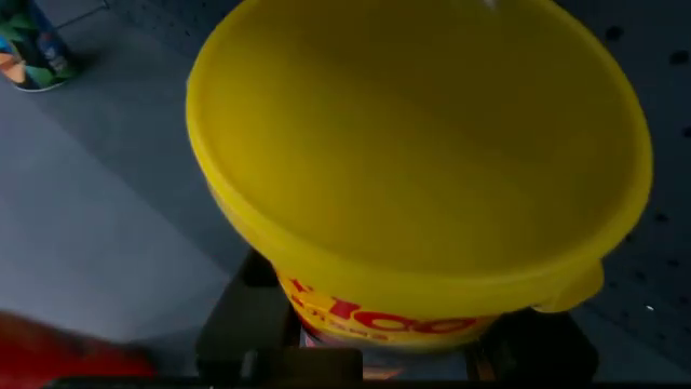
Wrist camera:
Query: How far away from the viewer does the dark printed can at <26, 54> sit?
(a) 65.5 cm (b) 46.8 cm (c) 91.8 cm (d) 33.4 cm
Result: (d)
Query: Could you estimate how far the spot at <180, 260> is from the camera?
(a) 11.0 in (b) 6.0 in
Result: (a)
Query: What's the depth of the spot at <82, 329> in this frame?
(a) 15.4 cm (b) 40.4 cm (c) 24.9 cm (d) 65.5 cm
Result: (c)
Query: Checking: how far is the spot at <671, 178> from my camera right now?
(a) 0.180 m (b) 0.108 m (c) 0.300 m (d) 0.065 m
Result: (a)
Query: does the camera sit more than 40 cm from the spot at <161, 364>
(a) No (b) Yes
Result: (a)
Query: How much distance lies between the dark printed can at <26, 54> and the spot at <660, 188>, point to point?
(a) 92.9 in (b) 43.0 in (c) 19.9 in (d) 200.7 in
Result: (c)
